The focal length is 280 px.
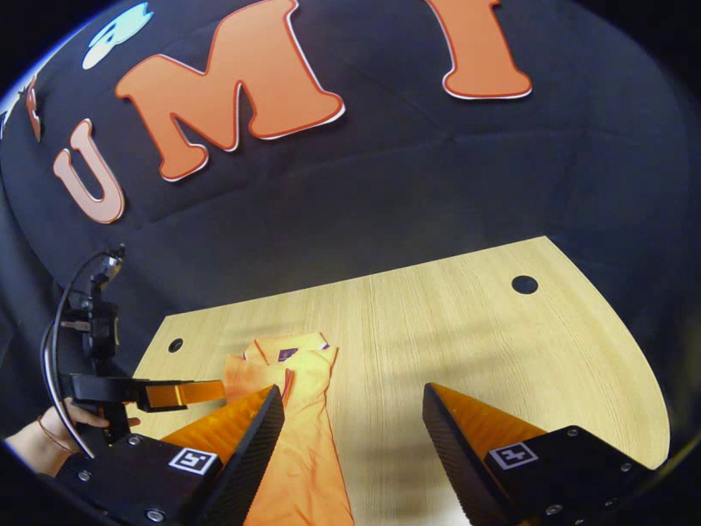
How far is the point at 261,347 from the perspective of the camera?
1.651 feet

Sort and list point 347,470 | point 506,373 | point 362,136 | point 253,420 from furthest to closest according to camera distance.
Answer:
point 362,136 → point 506,373 → point 347,470 → point 253,420

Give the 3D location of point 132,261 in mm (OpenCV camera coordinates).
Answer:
(-573, -13, 567)

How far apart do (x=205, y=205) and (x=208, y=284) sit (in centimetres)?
26.1

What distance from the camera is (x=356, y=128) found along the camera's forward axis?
0.372m

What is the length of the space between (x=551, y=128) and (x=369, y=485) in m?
0.662

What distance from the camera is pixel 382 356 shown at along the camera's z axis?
1.357 feet

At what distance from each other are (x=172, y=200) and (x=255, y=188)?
18.3cm

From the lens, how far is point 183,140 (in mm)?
361

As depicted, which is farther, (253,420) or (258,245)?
(258,245)

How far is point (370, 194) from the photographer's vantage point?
1.523ft

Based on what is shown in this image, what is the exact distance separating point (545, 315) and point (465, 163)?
0.314 m

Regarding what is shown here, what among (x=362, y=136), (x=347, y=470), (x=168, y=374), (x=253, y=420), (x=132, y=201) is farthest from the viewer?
(x=168, y=374)

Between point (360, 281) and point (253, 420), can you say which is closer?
point (253, 420)

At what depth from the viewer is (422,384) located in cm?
34.7

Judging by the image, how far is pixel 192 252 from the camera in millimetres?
551

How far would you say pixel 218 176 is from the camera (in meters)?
0.422

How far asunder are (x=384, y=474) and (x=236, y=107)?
1.958ft

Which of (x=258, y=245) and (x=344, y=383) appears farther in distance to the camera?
(x=258, y=245)

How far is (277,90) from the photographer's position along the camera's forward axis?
31.7cm

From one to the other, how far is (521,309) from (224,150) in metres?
0.573

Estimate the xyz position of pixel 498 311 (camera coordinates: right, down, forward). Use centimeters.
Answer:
(25.0, 9.0, 41.3)

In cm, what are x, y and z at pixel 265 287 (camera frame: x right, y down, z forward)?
(-20.5, 6.6, 64.3)
